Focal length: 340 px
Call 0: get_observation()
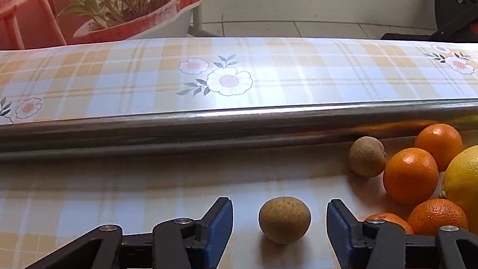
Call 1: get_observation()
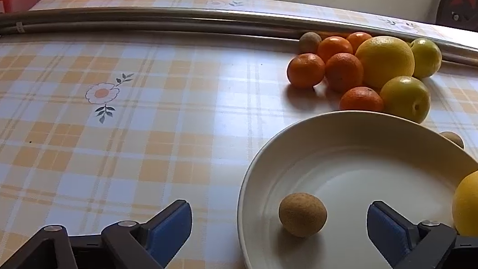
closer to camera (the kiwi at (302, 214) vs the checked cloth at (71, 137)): The kiwi.
